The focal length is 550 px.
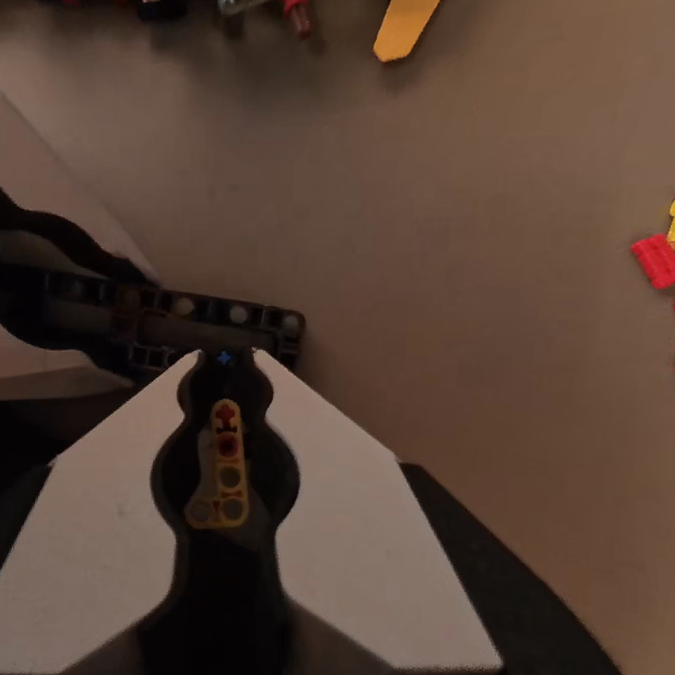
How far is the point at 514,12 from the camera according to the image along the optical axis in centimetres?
20.0

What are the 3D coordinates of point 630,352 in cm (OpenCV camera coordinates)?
(8.4, 0.7, 18.8)

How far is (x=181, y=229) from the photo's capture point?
17.3 centimetres

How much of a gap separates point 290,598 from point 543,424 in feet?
0.427

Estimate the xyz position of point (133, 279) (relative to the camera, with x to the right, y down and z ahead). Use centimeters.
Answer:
(-6.0, -1.6, 15.4)

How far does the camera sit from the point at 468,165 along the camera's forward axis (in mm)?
190

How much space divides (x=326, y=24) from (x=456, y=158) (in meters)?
0.058

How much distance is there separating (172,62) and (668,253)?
0.527 feet

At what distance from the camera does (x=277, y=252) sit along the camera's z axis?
17.6 cm

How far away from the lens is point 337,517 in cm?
8.3

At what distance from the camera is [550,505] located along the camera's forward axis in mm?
176

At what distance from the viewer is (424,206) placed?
186 millimetres

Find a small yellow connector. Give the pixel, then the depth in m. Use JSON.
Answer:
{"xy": [224, 464], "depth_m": 0.135}

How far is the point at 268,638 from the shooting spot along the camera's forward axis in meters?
0.138

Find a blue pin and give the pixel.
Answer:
(224, 359)
